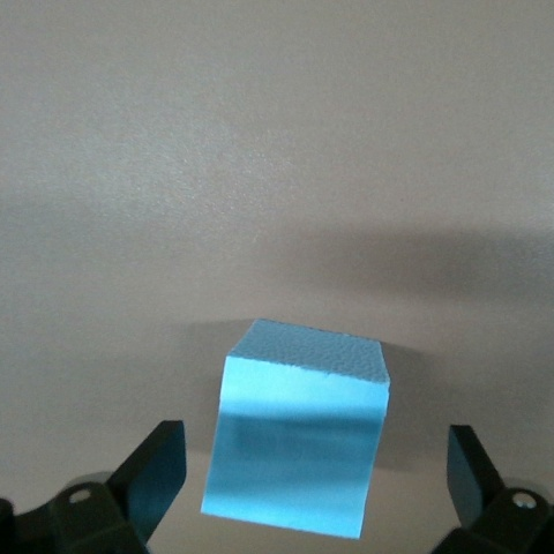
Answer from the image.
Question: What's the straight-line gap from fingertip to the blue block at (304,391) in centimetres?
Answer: 3.0 cm

